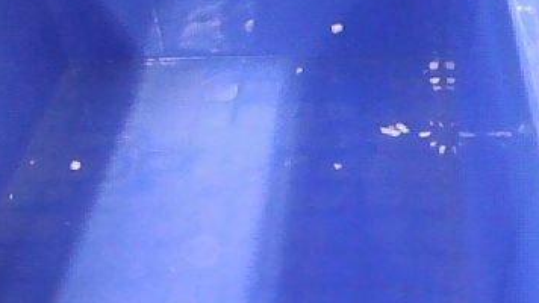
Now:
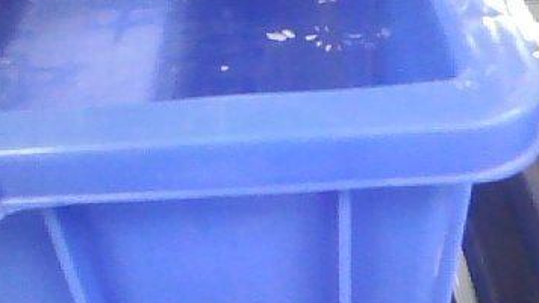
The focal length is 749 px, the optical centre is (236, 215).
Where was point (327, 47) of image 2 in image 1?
[441, 149]
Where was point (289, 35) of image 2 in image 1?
[403, 130]
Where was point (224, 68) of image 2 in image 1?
[337, 166]
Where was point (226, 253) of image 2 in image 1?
out of view
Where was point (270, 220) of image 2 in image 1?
out of view
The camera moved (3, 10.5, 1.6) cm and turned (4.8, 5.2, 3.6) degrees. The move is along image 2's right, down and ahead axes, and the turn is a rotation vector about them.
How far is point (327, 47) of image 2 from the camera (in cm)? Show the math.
In image 1: (441, 149)
Lens distortion: small
With the camera's turn undone = (441, 149) rotated by (-4.8, -5.2, -3.6) degrees = (366, 202)
Parallax in y = 202 − 47 = 155 px
Pixels from centre = 202 − 215 = -13 px
Depth = (focal length × move down − pixels from centre × move ahead) / parallax = (749 × 10.5 − (-13) × 1.6) / 155 = (7864.5 − (-20.8)) / 155 = 7885.3 / 155 = 50.9 cm
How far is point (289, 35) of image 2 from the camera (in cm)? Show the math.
In image 1: (403, 130)
Lens distortion: small
With the camera's turn undone = (403, 130) rotated by (-4.8, -5.2, -3.6) degrees = (328, 186)
Parallax in y = 186 − 35 = 151 px
Pixels from centre = 186 − 215 = -29 px
Depth = (focal length × move down − pixels from centre × move ahead) / parallax = (749 × 10.5 − (-29) × 1.6) / 151 = (7864.5 − (-46.4)) / 151 = 7910.9 / 151 = 52.4 cm
